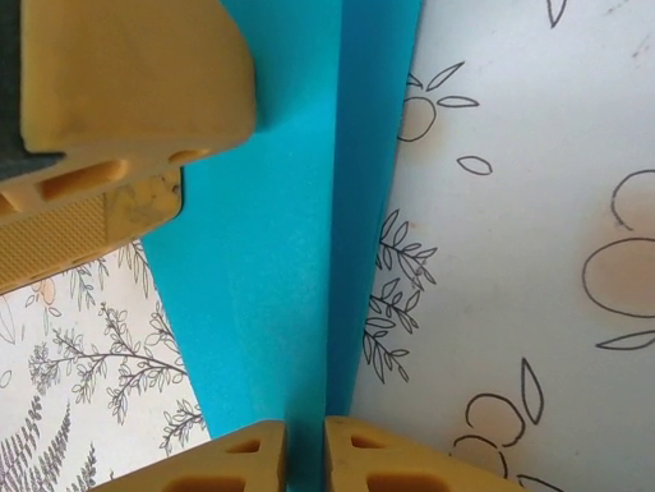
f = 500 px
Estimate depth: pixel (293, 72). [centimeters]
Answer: 9.3 centimeters.
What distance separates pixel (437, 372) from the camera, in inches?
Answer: 3.4 inches.
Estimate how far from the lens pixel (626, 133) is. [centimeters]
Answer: 7.1 centimeters.
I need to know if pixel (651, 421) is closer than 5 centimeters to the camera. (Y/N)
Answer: N.
